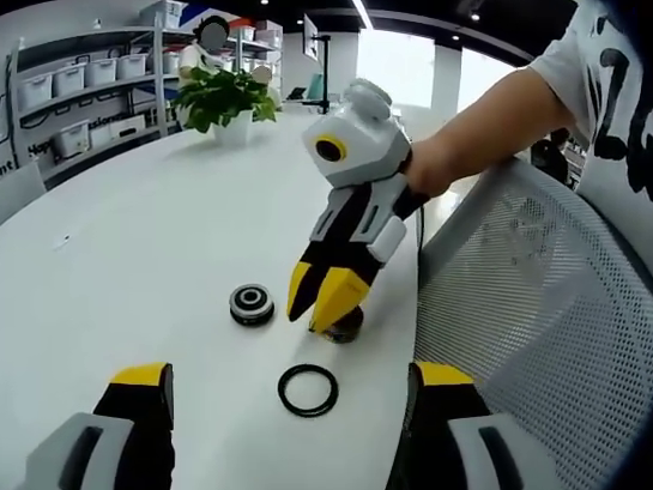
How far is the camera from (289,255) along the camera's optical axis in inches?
12.60

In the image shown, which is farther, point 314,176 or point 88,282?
point 314,176

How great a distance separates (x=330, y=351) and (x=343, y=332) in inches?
0.85

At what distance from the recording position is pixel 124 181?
546 millimetres

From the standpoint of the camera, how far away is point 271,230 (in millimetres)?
364

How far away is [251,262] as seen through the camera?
0.991ft

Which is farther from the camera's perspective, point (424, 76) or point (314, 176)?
point (424, 76)

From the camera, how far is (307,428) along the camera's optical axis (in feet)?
0.499

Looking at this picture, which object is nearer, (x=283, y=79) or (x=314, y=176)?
(x=314, y=176)

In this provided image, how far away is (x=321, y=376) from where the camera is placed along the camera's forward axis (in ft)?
0.625

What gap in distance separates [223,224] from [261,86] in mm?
618

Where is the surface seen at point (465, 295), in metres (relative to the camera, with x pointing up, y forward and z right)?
(-0.054, 0.248, 0.155)

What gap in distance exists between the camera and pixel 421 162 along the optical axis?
0.696 feet

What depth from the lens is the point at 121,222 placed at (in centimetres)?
36.4

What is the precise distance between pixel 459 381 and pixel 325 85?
2.256m

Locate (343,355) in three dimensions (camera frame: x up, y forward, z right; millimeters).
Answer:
(-97, 210, 16)

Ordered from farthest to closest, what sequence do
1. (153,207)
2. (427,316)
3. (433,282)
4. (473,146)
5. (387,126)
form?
(153,207) > (433,282) > (427,316) > (473,146) > (387,126)

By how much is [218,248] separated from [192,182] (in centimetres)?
29.8

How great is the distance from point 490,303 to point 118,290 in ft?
1.388

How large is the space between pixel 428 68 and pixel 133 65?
16.929 feet

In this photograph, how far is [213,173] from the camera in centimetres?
56.8

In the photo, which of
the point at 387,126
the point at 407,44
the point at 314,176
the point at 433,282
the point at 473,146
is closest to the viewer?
the point at 387,126

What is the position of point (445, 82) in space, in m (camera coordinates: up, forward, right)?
(3.404, 4.109, 2.570)
